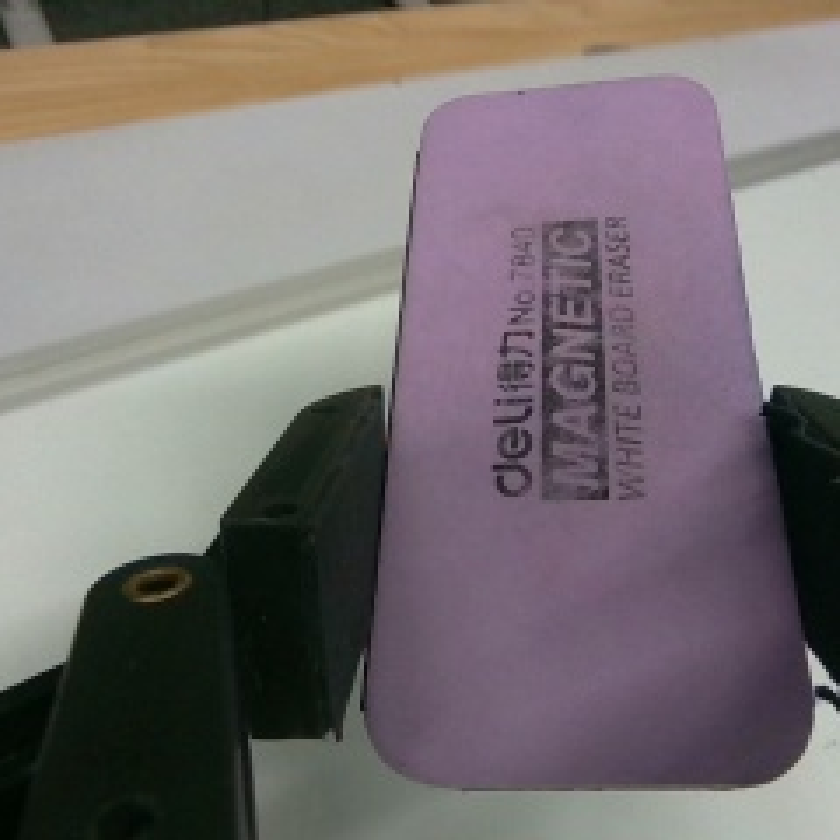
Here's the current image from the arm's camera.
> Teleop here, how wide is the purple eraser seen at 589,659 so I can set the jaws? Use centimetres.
approx. 4.8 cm
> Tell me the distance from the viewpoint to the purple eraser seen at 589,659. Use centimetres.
approx. 8.6 cm
